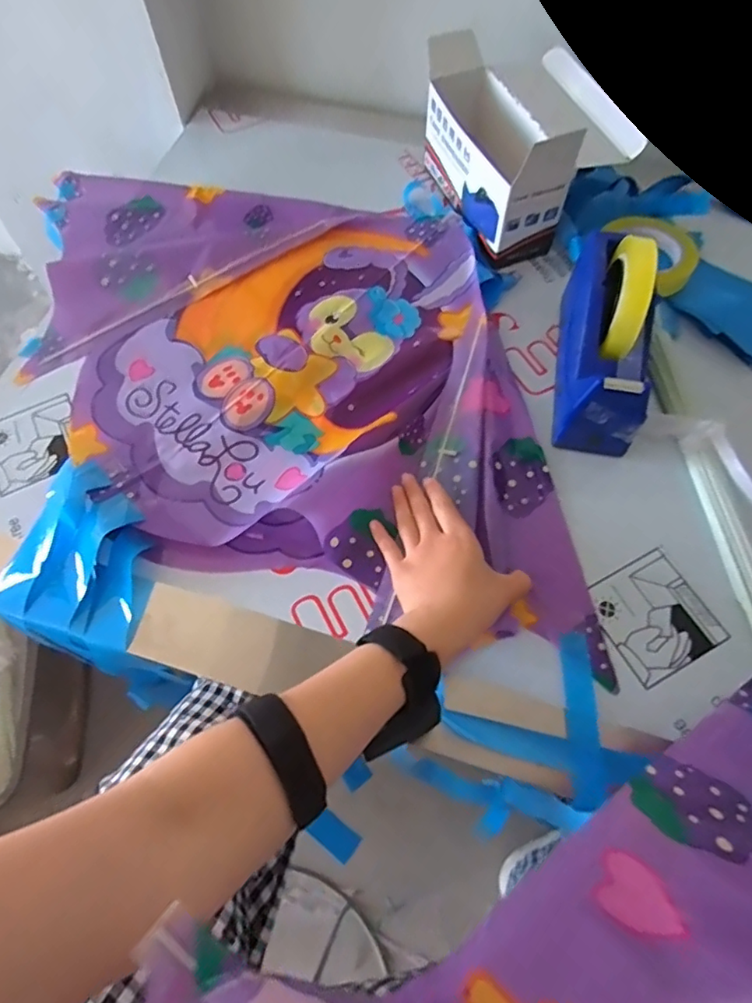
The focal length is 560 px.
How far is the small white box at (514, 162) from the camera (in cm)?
64.7
